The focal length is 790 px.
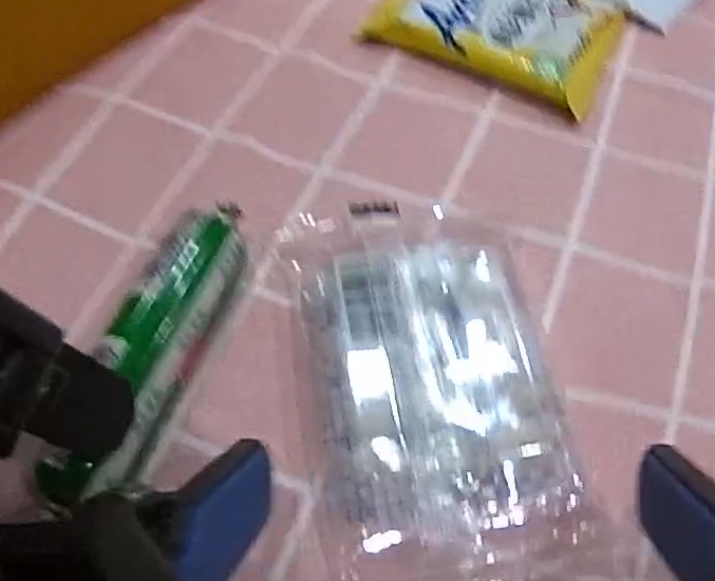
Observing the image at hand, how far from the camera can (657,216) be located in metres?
0.226

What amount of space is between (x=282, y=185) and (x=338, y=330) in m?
0.067

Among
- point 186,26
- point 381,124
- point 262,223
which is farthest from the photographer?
point 186,26

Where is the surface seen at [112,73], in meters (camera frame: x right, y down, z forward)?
(-0.087, -0.075, 0.261)

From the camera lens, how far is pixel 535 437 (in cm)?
16.1

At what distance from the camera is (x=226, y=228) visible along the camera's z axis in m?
0.199

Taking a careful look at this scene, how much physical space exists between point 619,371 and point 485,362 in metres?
0.045

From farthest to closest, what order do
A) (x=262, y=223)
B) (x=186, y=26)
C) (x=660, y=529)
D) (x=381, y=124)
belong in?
1. (x=186, y=26)
2. (x=381, y=124)
3. (x=262, y=223)
4. (x=660, y=529)

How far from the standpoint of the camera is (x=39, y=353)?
10.8 cm

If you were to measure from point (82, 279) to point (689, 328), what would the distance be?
0.167 metres

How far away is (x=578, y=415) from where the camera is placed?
0.594ft

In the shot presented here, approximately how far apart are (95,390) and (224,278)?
0.244 feet

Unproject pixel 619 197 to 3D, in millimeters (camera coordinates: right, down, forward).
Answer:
(80, -29, 231)

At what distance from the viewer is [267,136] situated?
0.244 m

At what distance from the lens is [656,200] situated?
23.0 centimetres

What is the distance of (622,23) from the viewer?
0.281 meters

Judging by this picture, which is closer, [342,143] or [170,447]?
[170,447]

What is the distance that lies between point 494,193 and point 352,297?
6.8cm

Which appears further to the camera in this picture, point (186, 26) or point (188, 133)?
point (186, 26)

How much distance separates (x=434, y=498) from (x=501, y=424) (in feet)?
0.071

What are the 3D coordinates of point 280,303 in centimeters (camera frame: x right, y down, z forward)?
(-2.0, 0.3, 20.7)

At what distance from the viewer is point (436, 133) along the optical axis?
9.74 inches

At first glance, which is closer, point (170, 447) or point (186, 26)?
point (170, 447)
